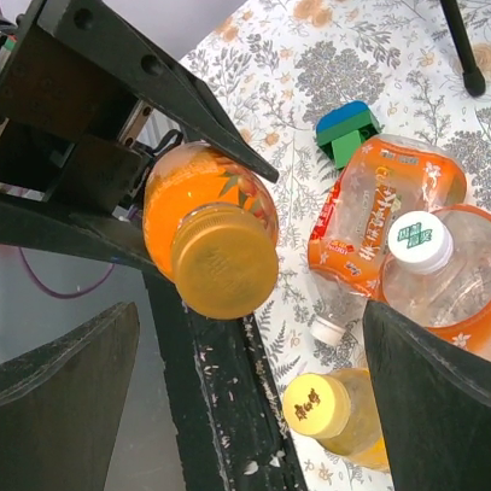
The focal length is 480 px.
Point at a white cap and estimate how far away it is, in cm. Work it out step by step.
Location: (419, 238)
Endpoints: (403, 216), (438, 269)
Span in the image = sqrt((438 - 403)^2 + (269 - 216)^2) = 64 px
Real span ≈ 3.3 cm
Depth = focal length * real span / span in the image = 480 * 3.3 / 64 = 24.8 cm
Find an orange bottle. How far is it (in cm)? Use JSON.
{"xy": [210, 220], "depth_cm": 17.3}
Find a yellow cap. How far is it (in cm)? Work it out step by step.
Location: (223, 251)
Endpoints: (197, 211), (248, 313)
Span in the image = sqrt((248 - 197)^2 + (313 - 211)^2) = 114 px
Real span ≈ 4.3 cm
Depth = focal length * real span / span in the image = 480 * 4.3 / 114 = 18.1 cm
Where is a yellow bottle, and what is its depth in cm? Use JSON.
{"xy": [331, 408], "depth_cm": 22.0}
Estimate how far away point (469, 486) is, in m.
0.077
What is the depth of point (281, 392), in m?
0.481
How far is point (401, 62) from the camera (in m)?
0.540
